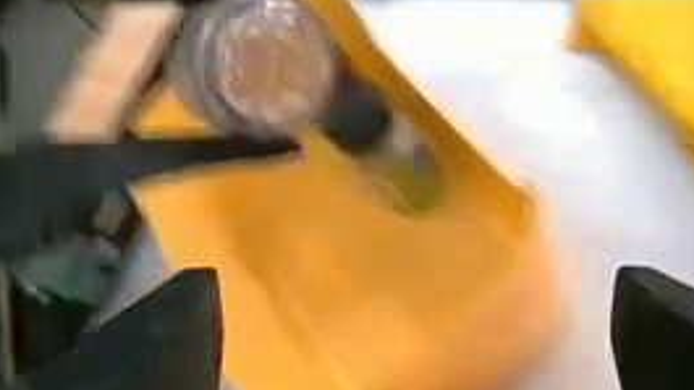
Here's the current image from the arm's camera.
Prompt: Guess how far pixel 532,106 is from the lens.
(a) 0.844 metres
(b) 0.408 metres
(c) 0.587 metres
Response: (c)

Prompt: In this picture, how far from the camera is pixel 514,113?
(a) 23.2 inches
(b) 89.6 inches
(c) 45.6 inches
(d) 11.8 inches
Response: (a)

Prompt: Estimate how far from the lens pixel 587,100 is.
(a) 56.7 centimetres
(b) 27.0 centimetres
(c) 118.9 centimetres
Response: (a)

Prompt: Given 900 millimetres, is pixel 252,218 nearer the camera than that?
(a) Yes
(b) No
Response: (a)

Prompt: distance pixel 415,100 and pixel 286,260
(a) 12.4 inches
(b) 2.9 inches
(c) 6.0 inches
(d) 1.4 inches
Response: (c)

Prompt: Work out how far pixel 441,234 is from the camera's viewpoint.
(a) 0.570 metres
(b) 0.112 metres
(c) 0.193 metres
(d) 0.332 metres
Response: (a)

